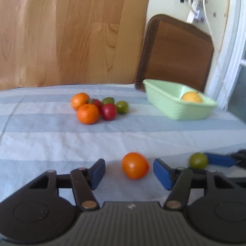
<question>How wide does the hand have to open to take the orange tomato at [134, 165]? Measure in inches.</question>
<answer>1.1 inches</answer>
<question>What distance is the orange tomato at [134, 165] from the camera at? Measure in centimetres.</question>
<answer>14.7 centimetres</answer>
